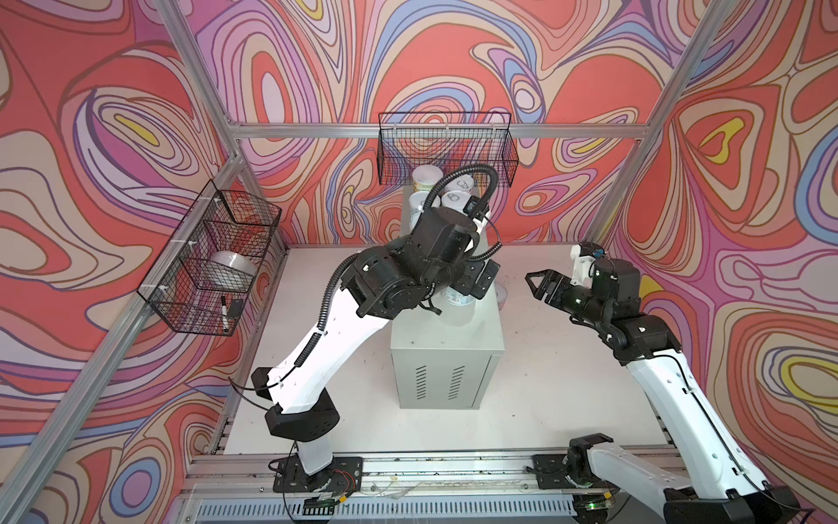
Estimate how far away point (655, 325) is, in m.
0.49
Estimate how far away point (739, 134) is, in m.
0.68
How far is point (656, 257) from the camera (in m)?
0.92
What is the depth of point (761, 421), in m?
0.63
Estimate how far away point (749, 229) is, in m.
0.66
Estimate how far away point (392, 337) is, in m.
0.60
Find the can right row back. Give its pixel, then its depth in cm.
(501, 292), 102.5 cm
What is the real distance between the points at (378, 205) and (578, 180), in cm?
69.2
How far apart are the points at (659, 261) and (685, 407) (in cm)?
61.3
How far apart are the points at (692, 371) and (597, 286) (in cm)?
50.1
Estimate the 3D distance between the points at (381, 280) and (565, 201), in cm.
100.2
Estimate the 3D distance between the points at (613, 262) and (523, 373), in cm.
47.0
